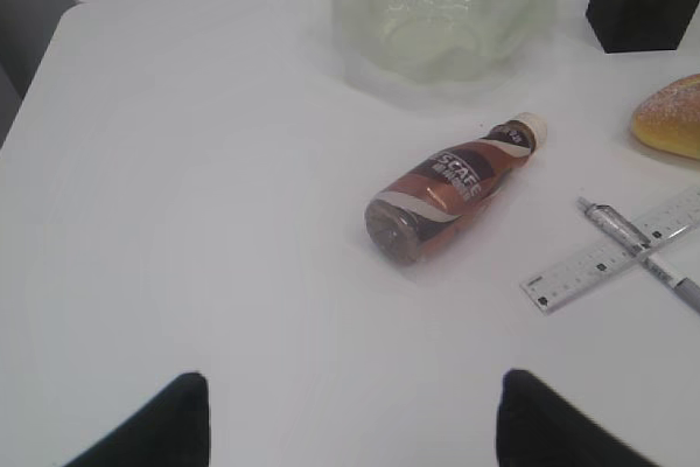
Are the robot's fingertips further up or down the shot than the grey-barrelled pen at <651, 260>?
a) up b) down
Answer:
b
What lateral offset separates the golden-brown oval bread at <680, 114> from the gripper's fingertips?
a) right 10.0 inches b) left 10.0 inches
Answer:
a
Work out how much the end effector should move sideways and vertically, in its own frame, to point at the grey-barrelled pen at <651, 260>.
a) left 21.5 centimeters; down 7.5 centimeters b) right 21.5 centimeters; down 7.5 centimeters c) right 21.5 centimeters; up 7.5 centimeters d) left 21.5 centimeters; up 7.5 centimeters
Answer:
b
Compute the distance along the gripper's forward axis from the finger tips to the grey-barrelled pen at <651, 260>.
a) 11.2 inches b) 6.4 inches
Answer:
a
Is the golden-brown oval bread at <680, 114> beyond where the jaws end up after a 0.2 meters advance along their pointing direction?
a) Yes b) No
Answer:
a
